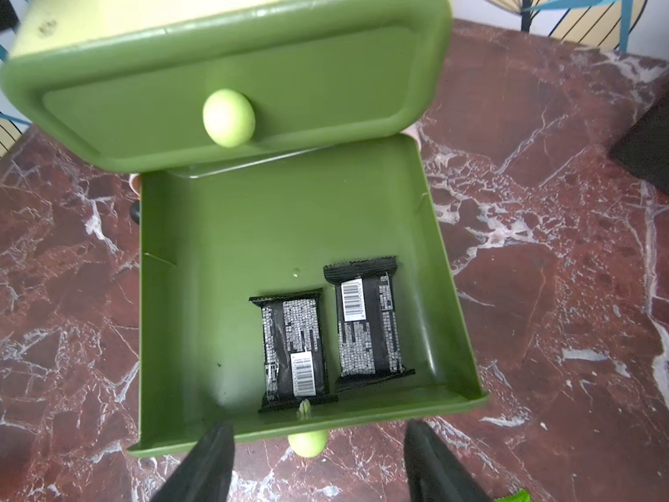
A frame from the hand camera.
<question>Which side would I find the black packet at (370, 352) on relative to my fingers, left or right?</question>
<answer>I'd say right.</answer>
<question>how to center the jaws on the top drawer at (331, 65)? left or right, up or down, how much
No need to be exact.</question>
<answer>It needs 1 centimetre to the right and 10 centimetres up.</answer>
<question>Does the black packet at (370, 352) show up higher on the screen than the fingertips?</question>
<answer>Yep.</answer>
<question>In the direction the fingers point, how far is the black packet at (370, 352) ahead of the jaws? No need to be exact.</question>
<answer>Roughly 9 centimetres ahead of the tips.</answer>
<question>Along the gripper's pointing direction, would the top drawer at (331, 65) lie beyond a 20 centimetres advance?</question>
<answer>Nope.</answer>
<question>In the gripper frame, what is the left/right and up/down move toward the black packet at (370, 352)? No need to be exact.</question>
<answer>The sideways and vertical offset from the gripper's axis to the black packet at (370, 352) is 3 centimetres right and 5 centimetres down.</answer>
